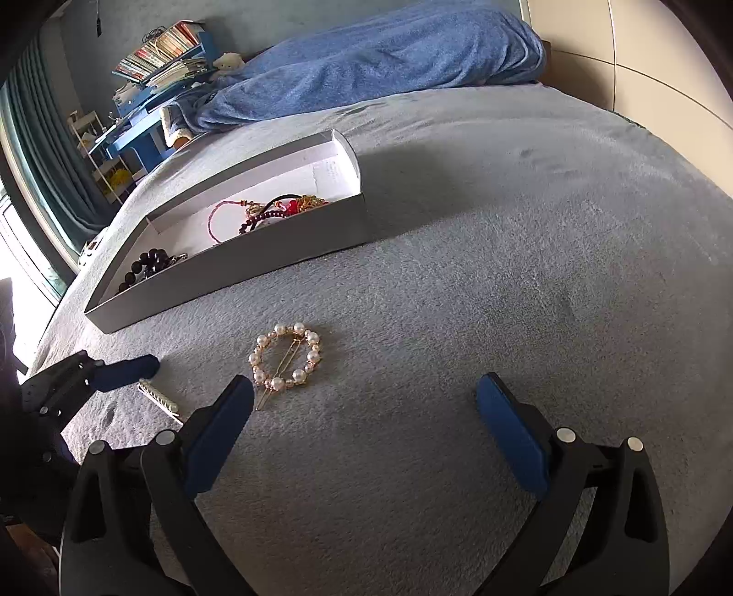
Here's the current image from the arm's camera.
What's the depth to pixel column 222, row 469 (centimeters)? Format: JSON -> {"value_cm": 10.6}
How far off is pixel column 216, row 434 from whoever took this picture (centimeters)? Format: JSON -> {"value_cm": 7.7}
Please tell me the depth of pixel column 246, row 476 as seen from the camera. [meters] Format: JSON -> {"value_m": 0.102}
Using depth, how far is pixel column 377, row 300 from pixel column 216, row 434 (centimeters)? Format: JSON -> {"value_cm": 10.7}
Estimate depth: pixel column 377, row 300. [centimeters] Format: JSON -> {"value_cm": 15.6}
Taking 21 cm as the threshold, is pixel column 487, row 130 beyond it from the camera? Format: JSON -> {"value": true}
